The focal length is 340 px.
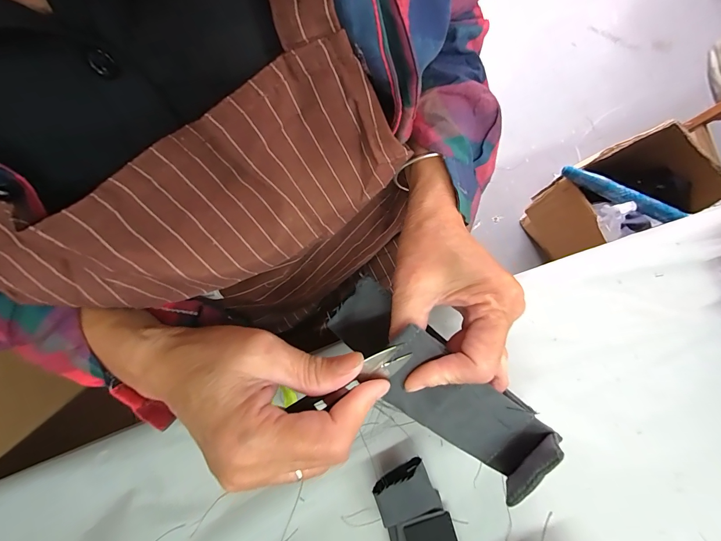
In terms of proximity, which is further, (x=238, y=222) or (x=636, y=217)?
(x=636, y=217)

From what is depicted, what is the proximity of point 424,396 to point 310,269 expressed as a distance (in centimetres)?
15.1

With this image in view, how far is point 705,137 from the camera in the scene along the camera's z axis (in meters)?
1.14

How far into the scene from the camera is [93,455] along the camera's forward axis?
26.5 cm

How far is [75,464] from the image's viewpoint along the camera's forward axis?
26.4cm

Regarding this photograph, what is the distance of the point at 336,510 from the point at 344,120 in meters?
0.28

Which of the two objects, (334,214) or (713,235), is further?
(713,235)

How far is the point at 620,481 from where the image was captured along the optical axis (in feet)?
0.91

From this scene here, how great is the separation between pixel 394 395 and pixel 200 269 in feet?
0.42

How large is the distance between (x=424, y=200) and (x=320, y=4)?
121 millimetres

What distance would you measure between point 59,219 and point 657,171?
1.45m

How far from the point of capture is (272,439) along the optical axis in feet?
0.48

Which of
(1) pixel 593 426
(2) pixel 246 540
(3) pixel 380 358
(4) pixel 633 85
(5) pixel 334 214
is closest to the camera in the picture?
(3) pixel 380 358

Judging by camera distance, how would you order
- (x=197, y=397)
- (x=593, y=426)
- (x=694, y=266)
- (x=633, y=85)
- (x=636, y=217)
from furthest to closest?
(x=633, y=85), (x=636, y=217), (x=694, y=266), (x=593, y=426), (x=197, y=397)

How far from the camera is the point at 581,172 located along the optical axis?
86.1 centimetres

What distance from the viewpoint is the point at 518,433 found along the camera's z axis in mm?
221

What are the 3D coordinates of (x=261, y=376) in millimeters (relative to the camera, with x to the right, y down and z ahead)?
(-50, 53, 168)

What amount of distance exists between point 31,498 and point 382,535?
27.8 centimetres

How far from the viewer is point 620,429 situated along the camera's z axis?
0.945 feet

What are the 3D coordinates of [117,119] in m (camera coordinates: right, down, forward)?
(-0.112, -0.069, 0.154)

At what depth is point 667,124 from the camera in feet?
3.19

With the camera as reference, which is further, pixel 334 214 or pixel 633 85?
pixel 633 85

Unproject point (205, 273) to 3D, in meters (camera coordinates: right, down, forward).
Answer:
(-0.084, 0.001, 0.181)
